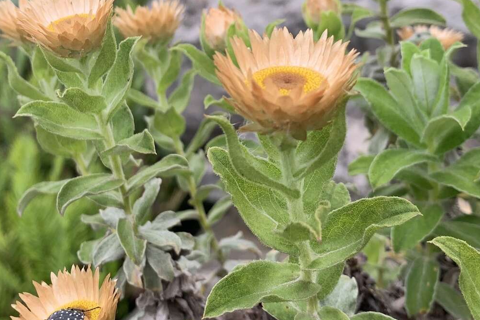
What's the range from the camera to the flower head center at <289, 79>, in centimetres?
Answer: 21.5 centimetres
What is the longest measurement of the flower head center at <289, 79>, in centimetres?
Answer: 2.1 centimetres
